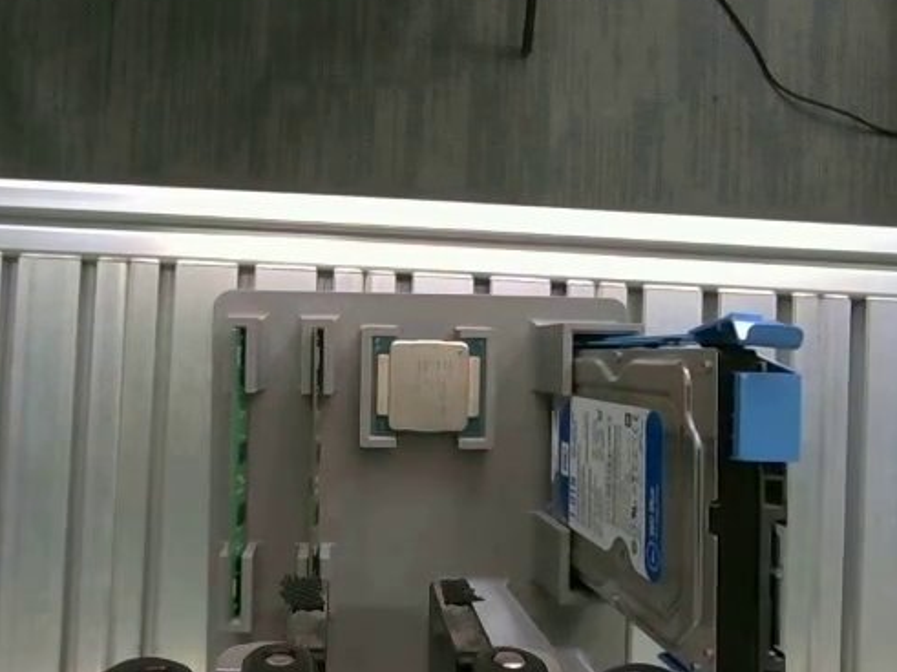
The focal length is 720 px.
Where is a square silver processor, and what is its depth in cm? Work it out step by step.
Pixel: (428, 382)
Edges: (379, 386), (470, 386)
Size in the image = 470 - 379 = 91 px
True size ≈ 4.4 cm
Distance = focal length * true size / size in the image = 720 * 4.4 / 91 = 34.8 cm
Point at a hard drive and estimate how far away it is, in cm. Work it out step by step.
Pixel: (676, 523)
Edges: (669, 347), (669, 654)
Size in the image = 654 - 347 = 307 px
True size ≈ 10.1 cm
Distance = focal length * true size / size in the image = 720 * 10.1 / 307 = 23.7 cm
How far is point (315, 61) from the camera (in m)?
1.210
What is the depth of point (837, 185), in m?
1.248
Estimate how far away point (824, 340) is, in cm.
37.3
